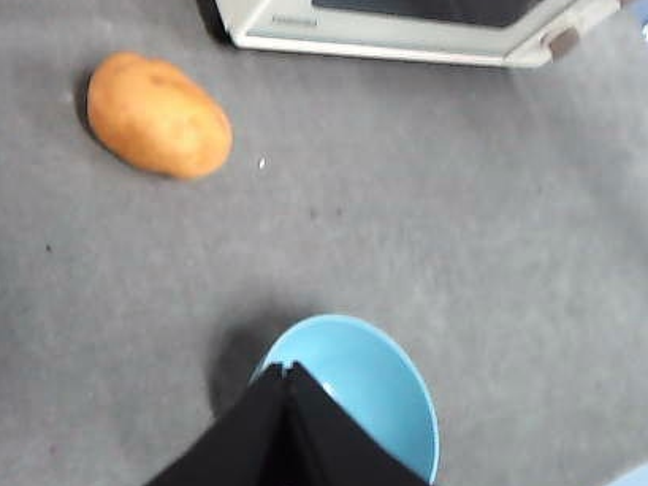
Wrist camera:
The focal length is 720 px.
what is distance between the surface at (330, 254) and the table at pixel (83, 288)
The 3D distance between the surface at (330, 254) and the table at pixel (83, 288) comes to 18.1 cm.
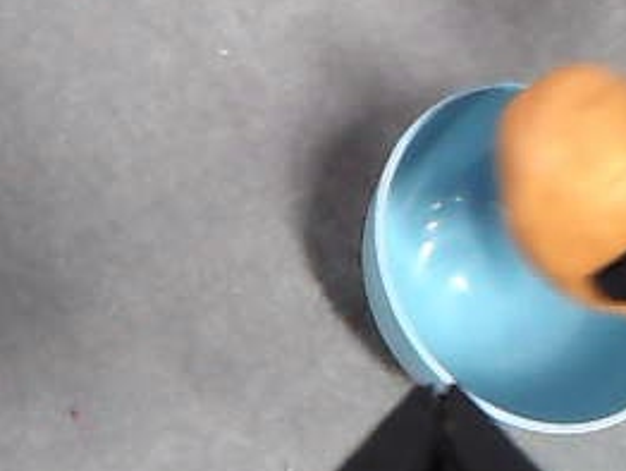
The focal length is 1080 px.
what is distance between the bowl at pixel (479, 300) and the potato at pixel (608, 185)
The 3D distance between the bowl at pixel (479, 300) and the potato at pixel (608, 185) comes to 12.6 cm.
